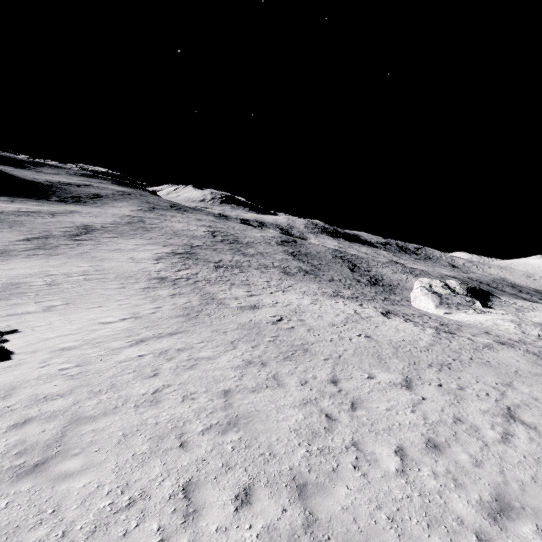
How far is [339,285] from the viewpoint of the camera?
53.6m

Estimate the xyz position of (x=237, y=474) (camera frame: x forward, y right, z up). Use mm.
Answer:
(6377, -685, -4160)

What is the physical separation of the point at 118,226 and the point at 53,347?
60.0 m

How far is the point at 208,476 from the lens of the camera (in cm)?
627

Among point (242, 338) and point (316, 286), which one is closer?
point (242, 338)

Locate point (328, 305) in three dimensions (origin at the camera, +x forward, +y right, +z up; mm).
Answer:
(31213, 5564, -3432)

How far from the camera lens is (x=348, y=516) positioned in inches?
221

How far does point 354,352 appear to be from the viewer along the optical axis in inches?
621

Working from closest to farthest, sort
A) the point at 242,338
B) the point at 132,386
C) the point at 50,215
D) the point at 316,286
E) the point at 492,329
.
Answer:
the point at 132,386
the point at 242,338
the point at 492,329
the point at 316,286
the point at 50,215

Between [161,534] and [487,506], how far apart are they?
241 inches

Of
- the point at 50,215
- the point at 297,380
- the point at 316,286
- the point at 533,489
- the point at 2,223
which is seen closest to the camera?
the point at 533,489

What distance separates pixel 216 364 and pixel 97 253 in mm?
39096

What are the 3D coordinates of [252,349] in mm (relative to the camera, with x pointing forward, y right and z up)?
(14462, -853, -3612)

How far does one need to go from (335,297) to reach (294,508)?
34.1 m

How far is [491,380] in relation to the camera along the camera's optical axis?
45.7 feet

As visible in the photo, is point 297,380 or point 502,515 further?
point 297,380

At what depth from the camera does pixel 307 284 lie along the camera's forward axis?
46964mm

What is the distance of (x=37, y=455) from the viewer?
6.51 meters

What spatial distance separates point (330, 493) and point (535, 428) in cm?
775

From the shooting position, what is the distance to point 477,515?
19.6 feet

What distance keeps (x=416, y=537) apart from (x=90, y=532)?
17.6ft

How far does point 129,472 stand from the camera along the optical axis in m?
6.22

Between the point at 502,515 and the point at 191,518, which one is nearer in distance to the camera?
the point at 191,518
